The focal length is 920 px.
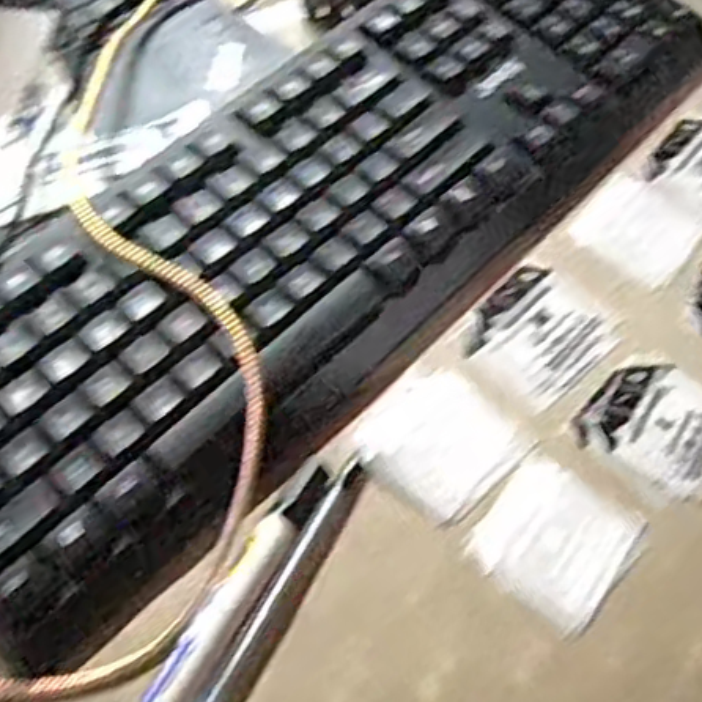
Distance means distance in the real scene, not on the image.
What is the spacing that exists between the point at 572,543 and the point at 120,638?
0.166 meters

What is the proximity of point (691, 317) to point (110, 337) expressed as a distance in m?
0.247

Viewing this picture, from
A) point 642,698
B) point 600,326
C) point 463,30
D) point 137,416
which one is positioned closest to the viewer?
point 642,698

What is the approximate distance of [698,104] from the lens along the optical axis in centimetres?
46.3

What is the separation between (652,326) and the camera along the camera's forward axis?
0.397 meters

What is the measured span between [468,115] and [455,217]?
0.061 meters

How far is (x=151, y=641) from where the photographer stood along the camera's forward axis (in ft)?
1.074

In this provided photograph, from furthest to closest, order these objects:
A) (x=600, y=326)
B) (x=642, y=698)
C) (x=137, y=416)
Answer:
(x=600, y=326) > (x=137, y=416) > (x=642, y=698)

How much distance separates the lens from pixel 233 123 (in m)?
0.417

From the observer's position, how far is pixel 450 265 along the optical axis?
1.288 feet

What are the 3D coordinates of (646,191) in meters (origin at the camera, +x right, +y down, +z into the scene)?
(0.142, -0.077, 0.435)

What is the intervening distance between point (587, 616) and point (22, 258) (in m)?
0.261

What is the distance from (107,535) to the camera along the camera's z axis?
12.97 inches

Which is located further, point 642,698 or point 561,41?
point 561,41

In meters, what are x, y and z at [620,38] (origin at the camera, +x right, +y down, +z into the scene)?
(0.137, -0.159, 0.458)

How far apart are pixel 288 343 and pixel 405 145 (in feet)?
0.381

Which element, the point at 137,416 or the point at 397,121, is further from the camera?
the point at 397,121

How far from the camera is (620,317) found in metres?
0.400

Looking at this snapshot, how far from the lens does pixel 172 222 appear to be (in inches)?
15.33

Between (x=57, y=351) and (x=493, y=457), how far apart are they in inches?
6.82

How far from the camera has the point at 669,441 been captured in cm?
36.8

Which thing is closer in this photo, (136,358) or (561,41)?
(136,358)

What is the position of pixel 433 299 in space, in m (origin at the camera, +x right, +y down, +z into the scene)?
(0.035, -0.022, 0.385)
